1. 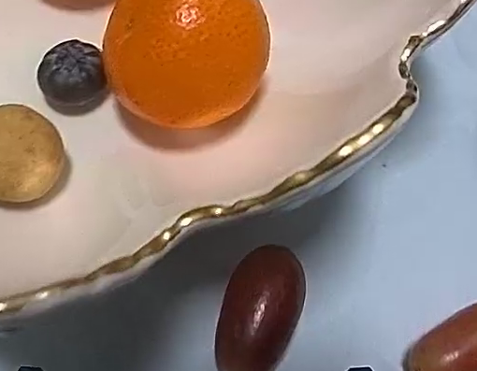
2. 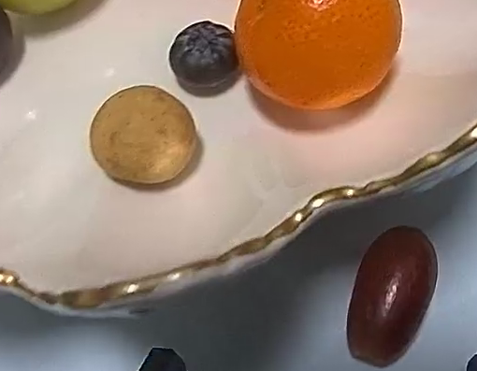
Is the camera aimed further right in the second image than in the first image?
No.
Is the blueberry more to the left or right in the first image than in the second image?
Left.
